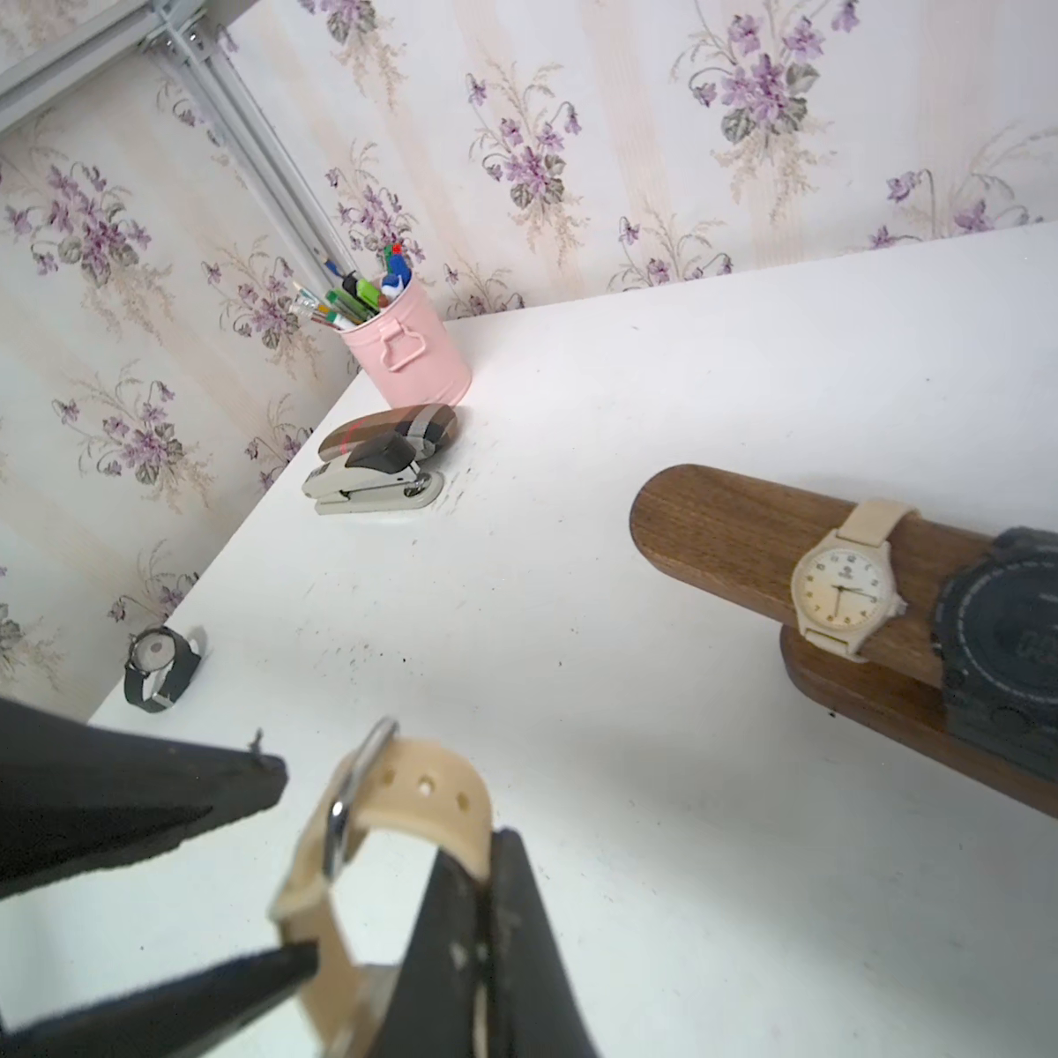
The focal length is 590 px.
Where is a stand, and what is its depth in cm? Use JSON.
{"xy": [712, 523], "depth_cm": 25.9}
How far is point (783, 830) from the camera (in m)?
0.252
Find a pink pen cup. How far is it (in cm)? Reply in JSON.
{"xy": [410, 358], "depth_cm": 55.8}
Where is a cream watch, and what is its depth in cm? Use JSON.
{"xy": [846, 587], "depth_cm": 20.9}
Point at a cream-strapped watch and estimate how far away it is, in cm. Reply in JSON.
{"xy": [428, 787], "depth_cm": 8.7}
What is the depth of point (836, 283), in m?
0.445
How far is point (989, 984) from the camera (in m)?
0.198
